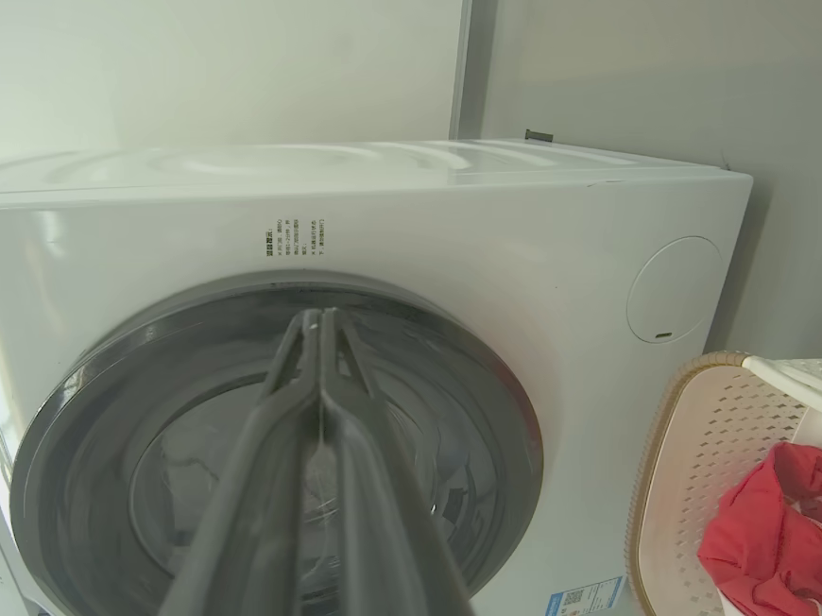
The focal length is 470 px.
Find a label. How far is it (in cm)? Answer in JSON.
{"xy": [297, 234], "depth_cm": 38.0}
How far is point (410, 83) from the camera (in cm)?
92.3
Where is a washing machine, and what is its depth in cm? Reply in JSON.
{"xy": [58, 296], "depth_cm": 37.1}
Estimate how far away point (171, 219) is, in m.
0.363
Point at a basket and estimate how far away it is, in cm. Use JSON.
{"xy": [745, 402], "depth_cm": 38.1}
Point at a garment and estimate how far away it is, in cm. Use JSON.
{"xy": [767, 556], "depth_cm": 36.7}
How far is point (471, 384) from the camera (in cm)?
43.1
